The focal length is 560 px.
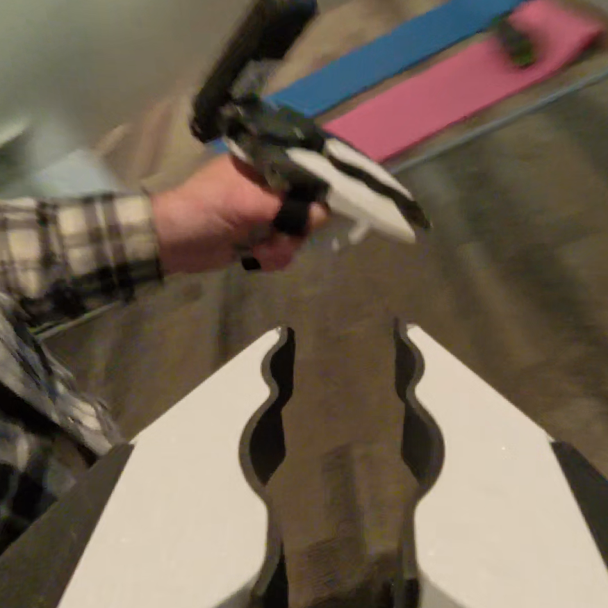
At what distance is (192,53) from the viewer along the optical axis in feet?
13.696

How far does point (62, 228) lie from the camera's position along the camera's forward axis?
43.1 cm

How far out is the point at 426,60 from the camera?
301.5 centimetres

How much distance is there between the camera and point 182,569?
0.225 ft

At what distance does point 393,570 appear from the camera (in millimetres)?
1189

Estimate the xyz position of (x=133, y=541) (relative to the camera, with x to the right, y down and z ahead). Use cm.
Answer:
(-2.3, 3.2, 7.3)

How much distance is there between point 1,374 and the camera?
29.6cm

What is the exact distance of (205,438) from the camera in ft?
0.305

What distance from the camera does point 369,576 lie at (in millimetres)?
1205

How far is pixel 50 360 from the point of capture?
0.383 meters

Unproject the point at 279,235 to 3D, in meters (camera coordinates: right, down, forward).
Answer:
(-0.016, -0.046, 0.429)
